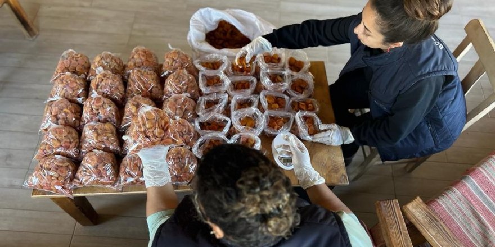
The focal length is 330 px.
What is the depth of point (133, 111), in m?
1.32
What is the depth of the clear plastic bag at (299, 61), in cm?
158.0
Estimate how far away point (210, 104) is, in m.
1.42
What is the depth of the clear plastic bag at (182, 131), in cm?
124.9
